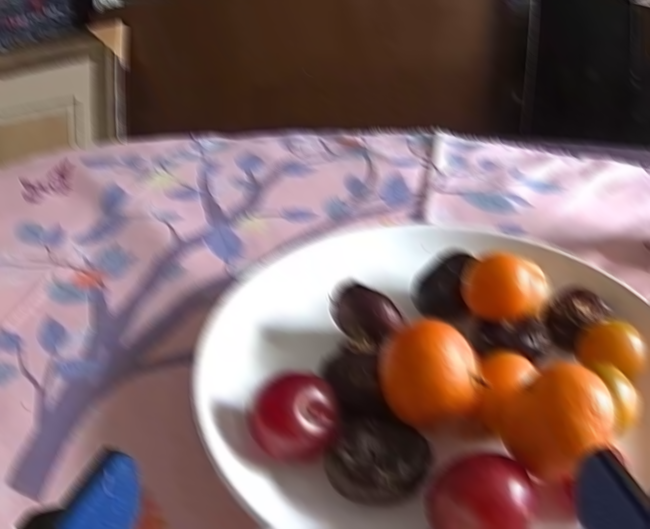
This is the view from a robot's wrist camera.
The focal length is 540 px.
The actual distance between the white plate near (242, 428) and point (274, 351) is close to 2.3 inches.
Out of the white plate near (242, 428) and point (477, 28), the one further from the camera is point (477, 28).
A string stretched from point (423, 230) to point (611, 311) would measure 5.2 inches.
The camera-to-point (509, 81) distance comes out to 41.8 inches.
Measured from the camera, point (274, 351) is 10.8 inches away.
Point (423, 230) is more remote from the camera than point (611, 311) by 2.2 inches.
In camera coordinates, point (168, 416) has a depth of 9.9 inches.
